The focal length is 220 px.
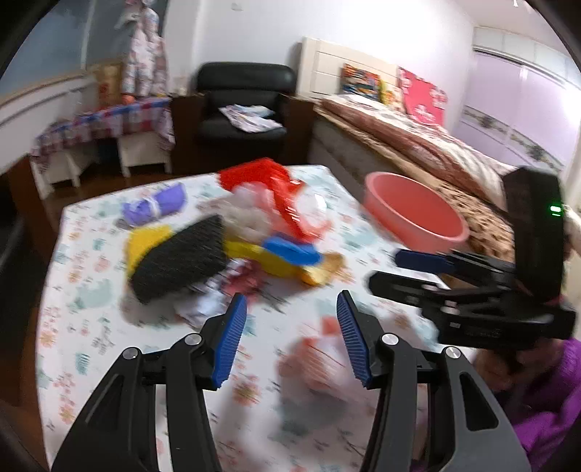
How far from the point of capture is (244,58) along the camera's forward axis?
1.411 metres

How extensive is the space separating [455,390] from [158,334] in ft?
0.694

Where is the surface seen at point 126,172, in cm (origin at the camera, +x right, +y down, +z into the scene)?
(-118.6, -48.5, 123.8)

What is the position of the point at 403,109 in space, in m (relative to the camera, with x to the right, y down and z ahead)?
(1.080, -1.252, 1.681)

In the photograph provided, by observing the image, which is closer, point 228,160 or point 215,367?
point 215,367

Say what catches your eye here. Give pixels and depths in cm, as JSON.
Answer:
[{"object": "bed", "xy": [418, 145], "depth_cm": 64.9}, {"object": "blurred orange scrap", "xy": [320, 349], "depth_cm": 14.7}]

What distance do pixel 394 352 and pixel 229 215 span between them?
19.7cm

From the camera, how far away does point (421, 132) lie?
0.710 meters

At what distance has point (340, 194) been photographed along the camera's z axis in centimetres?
39.3

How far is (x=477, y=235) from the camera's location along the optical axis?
413 millimetres

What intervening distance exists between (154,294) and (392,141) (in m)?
0.902

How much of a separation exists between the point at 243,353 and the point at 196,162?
4.580ft

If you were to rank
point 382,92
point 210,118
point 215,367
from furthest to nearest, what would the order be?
point 382,92 > point 210,118 > point 215,367

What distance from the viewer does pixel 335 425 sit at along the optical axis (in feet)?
0.415

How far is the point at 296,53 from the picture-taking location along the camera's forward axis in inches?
57.94

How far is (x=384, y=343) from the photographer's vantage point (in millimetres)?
71

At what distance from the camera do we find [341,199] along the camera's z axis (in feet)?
1.257

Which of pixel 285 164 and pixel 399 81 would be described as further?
pixel 399 81
